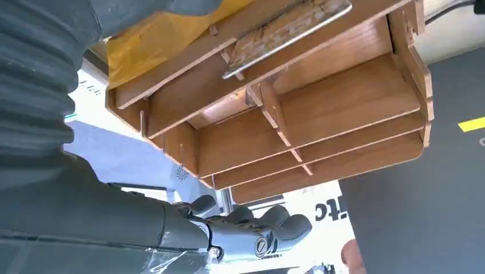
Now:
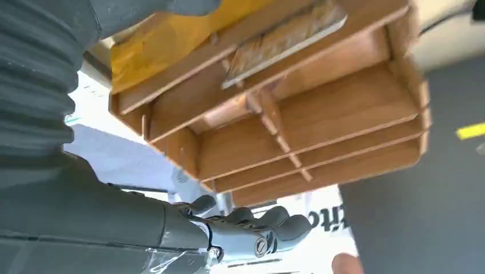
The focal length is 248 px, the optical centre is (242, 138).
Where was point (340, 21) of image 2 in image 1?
[346, 8]
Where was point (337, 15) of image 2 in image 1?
[342, 2]
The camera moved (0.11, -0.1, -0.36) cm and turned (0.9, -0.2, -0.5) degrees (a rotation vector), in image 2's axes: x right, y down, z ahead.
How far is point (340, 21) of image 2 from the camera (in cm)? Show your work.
In image 1: (346, 8)
Lens distortion: small
With the camera's turn undone = (346, 8) rotated by (-0.9, 0.2, 0.5) degrees = (347, 14)
Parallax in x = 347 - 340 = 7 px, too small to triangulate
Depth ~ 8.6 cm
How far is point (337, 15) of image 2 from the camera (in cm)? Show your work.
In image 1: (342, 2)
Lens distortion: small
With the camera's turn undone = (342, 2) rotated by (-0.9, 0.2, 0.5) degrees = (343, 8)
Parallax in y = 8 - 15 = -7 px, too small to triangulate
Depth ~ 9.2 cm
